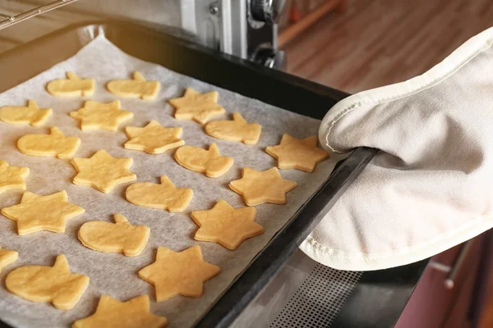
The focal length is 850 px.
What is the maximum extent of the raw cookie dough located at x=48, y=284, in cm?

Roughly 6.0 centimetres.

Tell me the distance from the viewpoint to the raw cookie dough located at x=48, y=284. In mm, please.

Roughly 622 millimetres.

